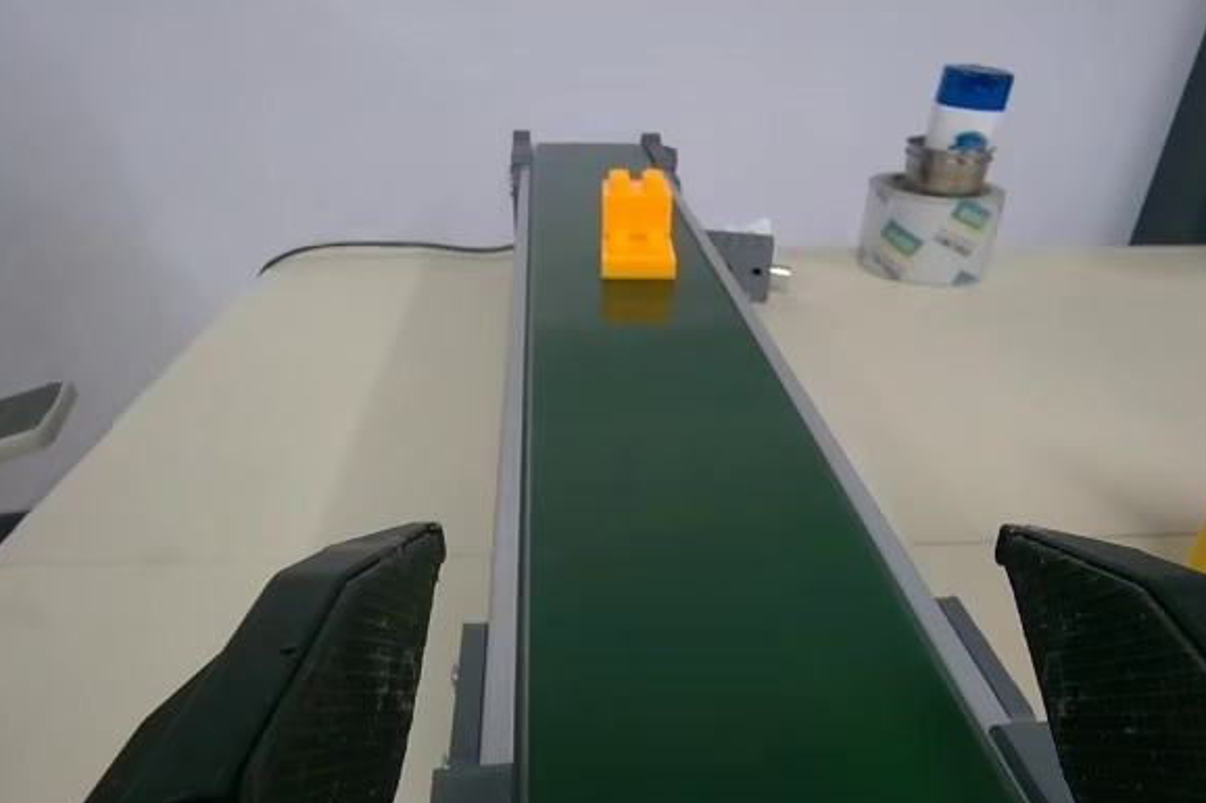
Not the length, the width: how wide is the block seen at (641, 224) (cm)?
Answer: 2.9 cm
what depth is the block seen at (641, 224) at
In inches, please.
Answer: 13.4 in
